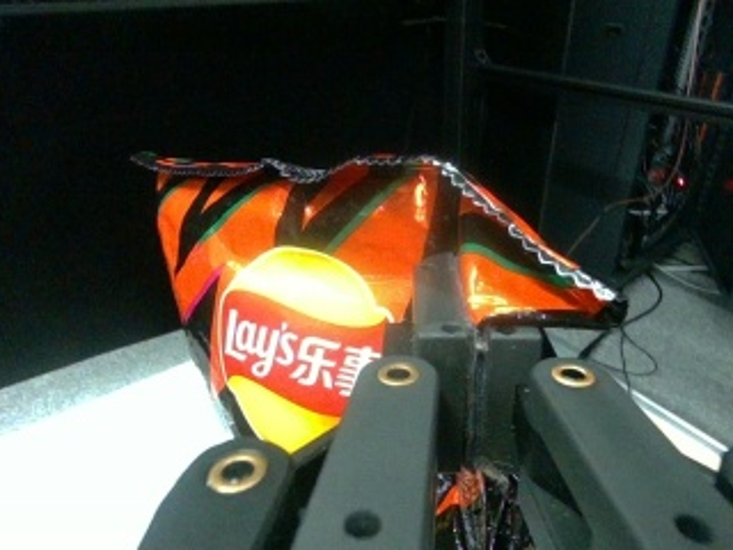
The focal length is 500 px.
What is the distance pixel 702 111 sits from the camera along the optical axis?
0.931 m

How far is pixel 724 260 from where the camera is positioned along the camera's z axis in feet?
5.063

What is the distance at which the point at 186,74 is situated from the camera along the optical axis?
1.073 meters

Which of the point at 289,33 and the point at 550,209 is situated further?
the point at 550,209

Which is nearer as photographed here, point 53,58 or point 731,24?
point 53,58

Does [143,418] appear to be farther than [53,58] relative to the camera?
No

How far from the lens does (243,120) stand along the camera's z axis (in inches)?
46.36

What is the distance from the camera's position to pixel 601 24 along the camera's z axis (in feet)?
4.468

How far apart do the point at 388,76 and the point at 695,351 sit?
1.243m

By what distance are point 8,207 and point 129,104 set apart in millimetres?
301

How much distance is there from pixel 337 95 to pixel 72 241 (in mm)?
696

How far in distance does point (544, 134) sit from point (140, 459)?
4.211ft

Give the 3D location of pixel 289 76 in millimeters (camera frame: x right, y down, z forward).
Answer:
(-179, -470, 1195)

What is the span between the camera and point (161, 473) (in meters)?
0.466

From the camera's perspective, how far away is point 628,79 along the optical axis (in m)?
1.353

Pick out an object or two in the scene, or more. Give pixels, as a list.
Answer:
- bag (301,299)

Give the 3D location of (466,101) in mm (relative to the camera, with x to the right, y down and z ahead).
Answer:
(296, -509, 1444)

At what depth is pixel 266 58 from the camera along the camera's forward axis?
1150mm
